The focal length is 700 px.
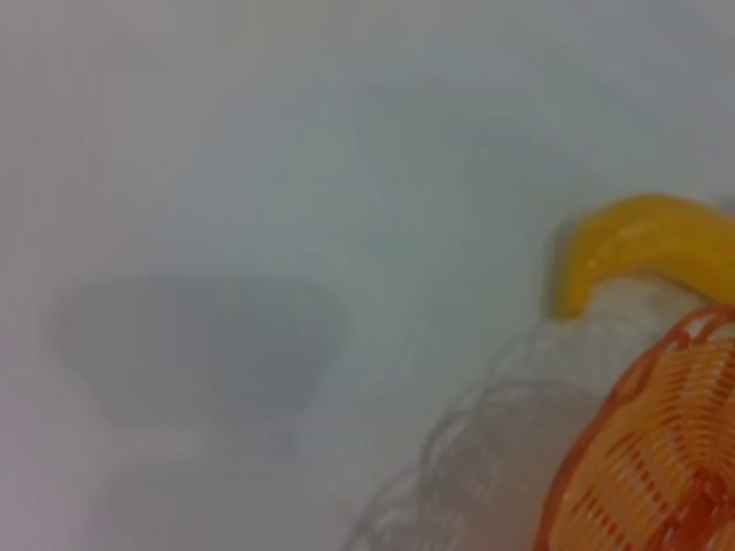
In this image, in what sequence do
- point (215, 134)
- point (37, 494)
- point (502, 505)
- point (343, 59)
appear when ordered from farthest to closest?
point (343, 59)
point (215, 134)
point (502, 505)
point (37, 494)

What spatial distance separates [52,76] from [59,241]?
0.309 feet

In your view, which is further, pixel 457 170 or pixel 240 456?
pixel 457 170

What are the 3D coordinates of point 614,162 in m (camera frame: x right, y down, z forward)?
(0.159, -0.073, 0.440)

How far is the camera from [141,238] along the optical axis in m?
0.300

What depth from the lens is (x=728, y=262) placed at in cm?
37.7

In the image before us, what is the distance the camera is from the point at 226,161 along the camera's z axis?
33.8 cm

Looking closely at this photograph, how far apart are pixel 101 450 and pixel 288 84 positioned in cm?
21.9

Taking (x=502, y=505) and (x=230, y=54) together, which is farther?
(x=230, y=54)

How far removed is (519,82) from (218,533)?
0.335m

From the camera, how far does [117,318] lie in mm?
277

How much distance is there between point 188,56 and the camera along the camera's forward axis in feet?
1.204

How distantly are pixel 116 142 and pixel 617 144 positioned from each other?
30.5 cm

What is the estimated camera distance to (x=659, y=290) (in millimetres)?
387

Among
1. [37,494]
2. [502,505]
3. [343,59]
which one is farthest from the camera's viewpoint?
[343,59]

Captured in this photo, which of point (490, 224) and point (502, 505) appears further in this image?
point (490, 224)

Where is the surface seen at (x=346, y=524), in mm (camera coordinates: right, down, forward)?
(-5, 92, 263)

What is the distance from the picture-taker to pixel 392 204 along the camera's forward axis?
1.177 feet

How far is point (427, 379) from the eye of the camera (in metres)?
0.309

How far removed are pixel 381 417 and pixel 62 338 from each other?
129mm

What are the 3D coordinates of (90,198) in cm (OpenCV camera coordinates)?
(-11.5, -3.5, 30.2)

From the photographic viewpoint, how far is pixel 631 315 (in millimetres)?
371

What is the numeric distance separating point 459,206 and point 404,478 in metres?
0.156
